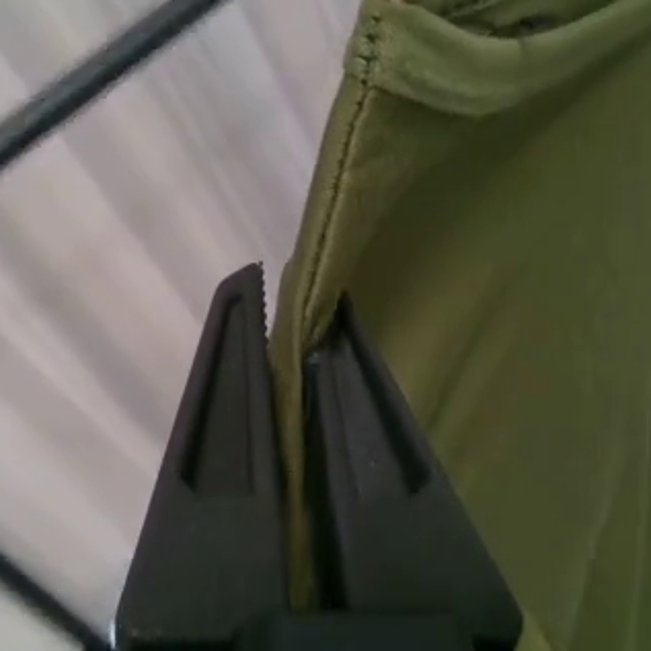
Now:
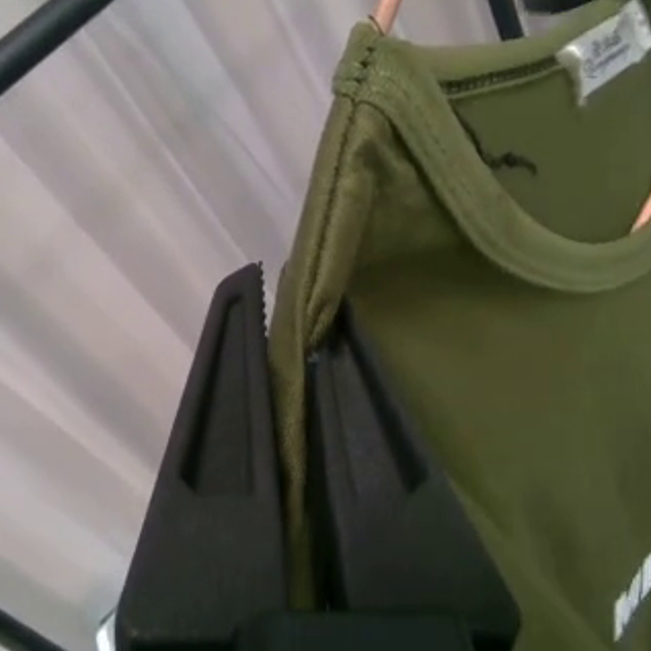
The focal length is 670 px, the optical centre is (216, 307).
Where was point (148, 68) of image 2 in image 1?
[205, 79]
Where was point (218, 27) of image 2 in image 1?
[276, 44]
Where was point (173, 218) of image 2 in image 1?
[216, 226]
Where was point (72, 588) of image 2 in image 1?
[88, 576]
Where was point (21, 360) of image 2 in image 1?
[58, 352]
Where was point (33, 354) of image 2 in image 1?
[70, 347]
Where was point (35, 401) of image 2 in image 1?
[68, 393]
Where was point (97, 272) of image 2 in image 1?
[138, 272]
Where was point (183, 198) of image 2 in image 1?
[227, 207]
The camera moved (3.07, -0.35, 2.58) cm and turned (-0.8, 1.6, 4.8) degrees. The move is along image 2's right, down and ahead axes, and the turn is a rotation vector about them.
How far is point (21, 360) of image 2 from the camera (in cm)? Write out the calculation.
In image 1: (58, 352)
Lens distortion: small
Without the rotation = (58, 352) rotated by (0.8, -1.6, -4.8) degrees = (42, 357)
Disparity in x = 42 - 21 = 21 px
Pixels from centre = 42 - 216 = -174 px
Depth = (focal length * move right - pixels from centre * move ahead) / disparity = (670 * 3.07 - (-174) * 2.58) / 21 = (2056.9 - (-448.92)) / 21 = 2505.82 / 21 = 119.3 cm
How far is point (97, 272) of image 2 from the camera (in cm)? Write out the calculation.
In image 1: (138, 272)
Lens distortion: small
Without the rotation = (138, 272) rotated by (0.8, -1.6, -4.8) degrees = (116, 270)
Disparity in x = 116 - 97 = 19 px
Pixels from centre = 116 - 216 = -100 px
Depth = (focal length * move right - pixels from centre * move ahead) / disparity = (670 * 3.07 - (-100) * 2.58) / 19 = (2056.9 - (-258)) / 19 = 2314.9 / 19 = 121.8 cm
